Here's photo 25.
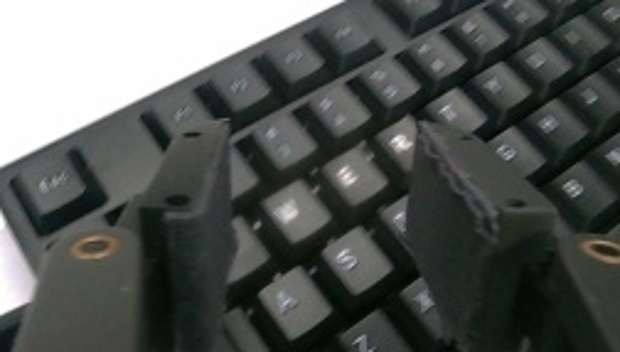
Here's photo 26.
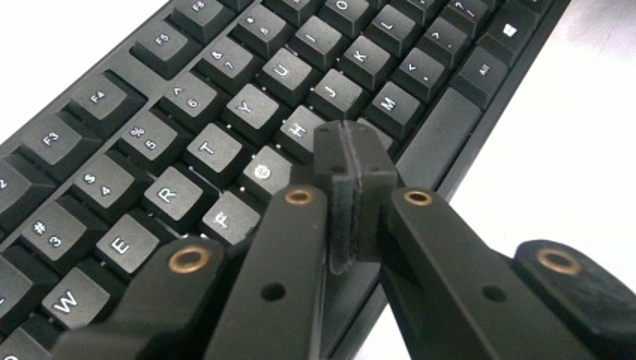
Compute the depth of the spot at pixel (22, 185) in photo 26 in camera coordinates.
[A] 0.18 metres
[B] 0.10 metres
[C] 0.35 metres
B
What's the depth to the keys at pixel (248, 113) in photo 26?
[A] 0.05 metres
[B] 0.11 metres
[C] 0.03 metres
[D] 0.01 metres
B
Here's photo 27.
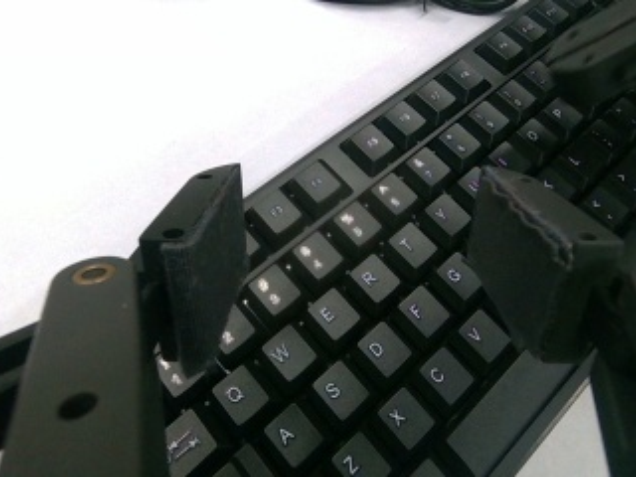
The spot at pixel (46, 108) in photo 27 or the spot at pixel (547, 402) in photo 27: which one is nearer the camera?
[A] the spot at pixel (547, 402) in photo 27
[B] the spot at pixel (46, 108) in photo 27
A
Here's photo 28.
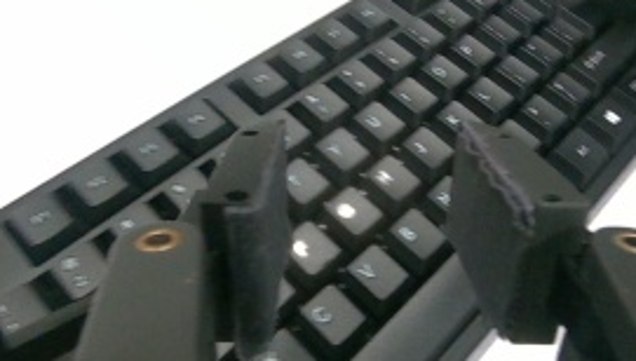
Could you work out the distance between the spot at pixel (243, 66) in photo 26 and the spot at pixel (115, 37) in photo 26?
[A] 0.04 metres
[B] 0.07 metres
B
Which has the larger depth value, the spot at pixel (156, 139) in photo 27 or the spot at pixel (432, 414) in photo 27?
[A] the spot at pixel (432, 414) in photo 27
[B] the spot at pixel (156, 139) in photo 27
B
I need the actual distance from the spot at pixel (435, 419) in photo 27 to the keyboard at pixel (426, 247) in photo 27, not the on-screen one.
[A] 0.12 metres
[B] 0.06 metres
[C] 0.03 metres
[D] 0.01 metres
B
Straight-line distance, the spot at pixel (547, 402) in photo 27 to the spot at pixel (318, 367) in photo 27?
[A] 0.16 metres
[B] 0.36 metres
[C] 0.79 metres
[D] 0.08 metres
D
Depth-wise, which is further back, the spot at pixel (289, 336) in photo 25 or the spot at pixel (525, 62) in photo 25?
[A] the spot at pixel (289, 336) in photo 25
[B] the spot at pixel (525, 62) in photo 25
B
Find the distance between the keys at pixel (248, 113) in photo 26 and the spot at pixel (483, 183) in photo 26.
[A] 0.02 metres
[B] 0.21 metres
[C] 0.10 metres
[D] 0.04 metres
C
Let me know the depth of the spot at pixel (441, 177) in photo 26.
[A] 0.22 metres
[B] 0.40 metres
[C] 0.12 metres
C
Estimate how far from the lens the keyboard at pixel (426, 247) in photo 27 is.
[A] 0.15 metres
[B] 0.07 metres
A
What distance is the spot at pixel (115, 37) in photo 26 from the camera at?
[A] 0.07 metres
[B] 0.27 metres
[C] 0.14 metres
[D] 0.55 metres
C
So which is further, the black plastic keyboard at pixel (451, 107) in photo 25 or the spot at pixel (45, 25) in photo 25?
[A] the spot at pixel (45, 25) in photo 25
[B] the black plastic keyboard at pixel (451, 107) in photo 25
A
